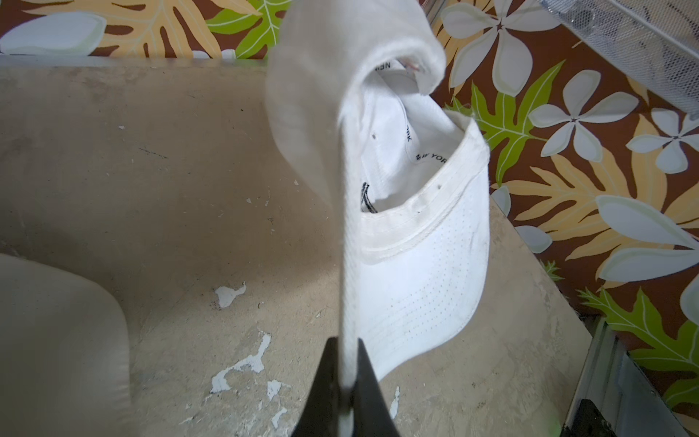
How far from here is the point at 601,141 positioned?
0.44m

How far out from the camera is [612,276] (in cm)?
48.2

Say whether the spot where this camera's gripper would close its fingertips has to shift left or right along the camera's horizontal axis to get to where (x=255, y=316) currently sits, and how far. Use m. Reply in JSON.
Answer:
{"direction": "left", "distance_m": 0.097}

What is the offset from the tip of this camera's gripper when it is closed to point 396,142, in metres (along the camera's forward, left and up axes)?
(0.091, -0.037, 0.102)

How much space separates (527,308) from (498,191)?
275mm

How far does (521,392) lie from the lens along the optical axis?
354mm

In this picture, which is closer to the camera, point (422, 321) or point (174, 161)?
point (422, 321)

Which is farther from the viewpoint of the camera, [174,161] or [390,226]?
[174,161]

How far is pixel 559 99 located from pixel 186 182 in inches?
25.37

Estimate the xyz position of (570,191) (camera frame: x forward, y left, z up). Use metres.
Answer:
(0.494, -0.451, 0.044)

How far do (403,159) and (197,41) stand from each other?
0.41 metres

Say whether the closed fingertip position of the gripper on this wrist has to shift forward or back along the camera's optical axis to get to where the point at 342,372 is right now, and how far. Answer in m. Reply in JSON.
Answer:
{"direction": "back", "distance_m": 0.022}

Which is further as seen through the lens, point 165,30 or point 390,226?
point 165,30

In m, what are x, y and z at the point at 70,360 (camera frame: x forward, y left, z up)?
(0.195, 0.221, -0.109)

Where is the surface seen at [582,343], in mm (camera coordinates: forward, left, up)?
(456, -440, -224)

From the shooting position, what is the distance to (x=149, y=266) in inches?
9.54

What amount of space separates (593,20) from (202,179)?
55.6 centimetres

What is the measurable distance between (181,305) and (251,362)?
87 millimetres

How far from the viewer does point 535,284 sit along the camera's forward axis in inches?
18.68

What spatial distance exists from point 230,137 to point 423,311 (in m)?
0.32

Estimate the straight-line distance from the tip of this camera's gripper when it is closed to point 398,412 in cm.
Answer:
24.7

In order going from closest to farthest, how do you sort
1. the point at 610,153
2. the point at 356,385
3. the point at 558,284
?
the point at 356,385
the point at 610,153
the point at 558,284

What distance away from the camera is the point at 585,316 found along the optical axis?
0.54 m

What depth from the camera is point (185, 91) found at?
0.35 m

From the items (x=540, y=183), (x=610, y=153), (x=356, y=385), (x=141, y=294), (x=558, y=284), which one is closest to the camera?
(x=356, y=385)

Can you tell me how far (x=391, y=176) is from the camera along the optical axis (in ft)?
0.60

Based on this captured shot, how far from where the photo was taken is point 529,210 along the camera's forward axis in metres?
0.56
